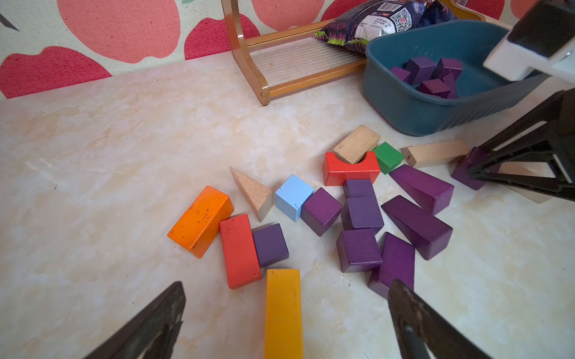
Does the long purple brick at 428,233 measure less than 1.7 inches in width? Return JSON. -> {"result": true}
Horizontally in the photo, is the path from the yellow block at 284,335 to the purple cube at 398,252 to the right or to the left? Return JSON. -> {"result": "right"}
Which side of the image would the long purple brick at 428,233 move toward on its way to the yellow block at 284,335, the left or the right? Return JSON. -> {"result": "left"}
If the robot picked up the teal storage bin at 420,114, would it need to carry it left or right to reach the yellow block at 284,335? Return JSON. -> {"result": "left"}
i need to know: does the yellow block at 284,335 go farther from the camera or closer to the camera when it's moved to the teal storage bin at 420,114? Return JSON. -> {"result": "farther"}
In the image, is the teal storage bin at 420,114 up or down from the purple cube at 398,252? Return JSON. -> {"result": "up"}
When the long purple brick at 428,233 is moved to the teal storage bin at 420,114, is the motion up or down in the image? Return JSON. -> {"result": "up"}
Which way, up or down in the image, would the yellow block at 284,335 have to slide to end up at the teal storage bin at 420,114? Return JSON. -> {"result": "up"}
